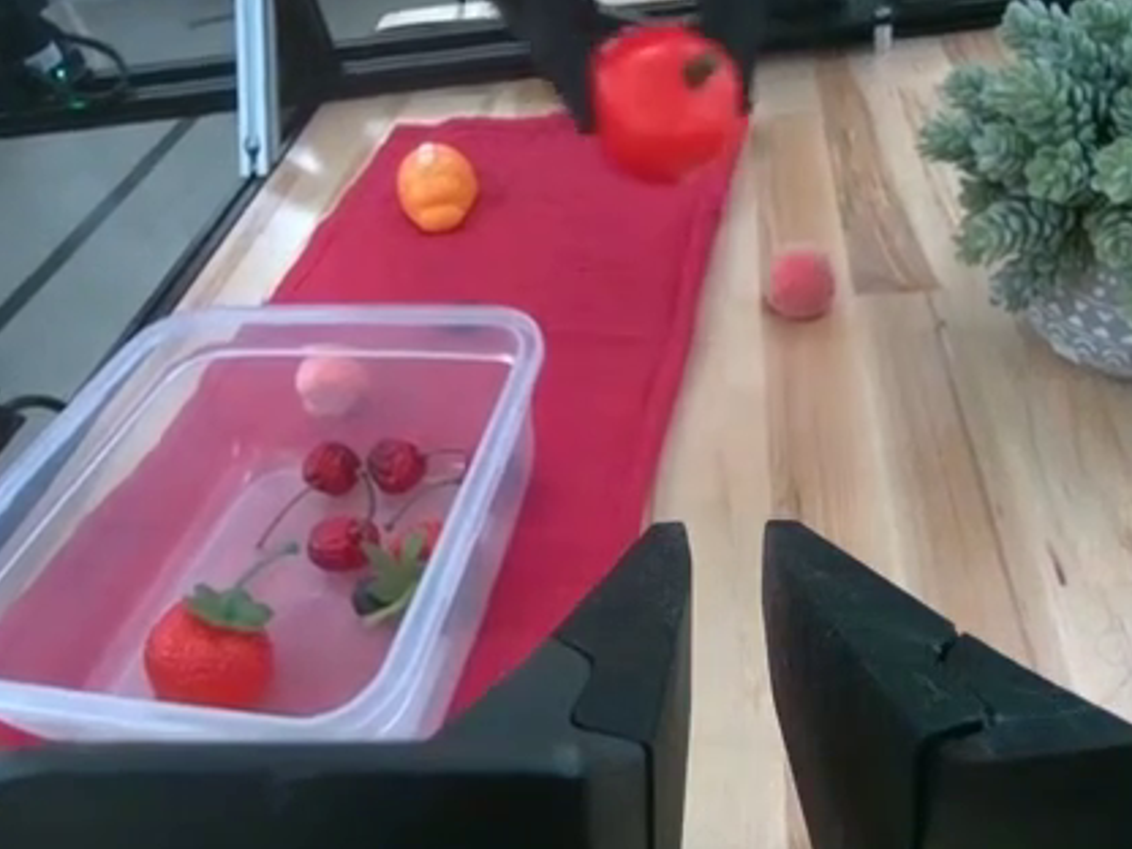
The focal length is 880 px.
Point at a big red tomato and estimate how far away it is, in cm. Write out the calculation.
Location: (668, 85)
Opposite edges: (658, 25), (678, 179)
Size in pixels = sqrt((678 - 658)**2 + (179 - 25)**2) = 155 px
Physical size ~ 5.3 cm
Distance from the camera = focal length * physical size / size in pixels = 880 * 5.3 / 155 = 30.1 cm
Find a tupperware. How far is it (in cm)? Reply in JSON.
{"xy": [153, 493], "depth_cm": 33.6}
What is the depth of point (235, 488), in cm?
36.4
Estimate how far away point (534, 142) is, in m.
0.561
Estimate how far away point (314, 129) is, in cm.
62.9
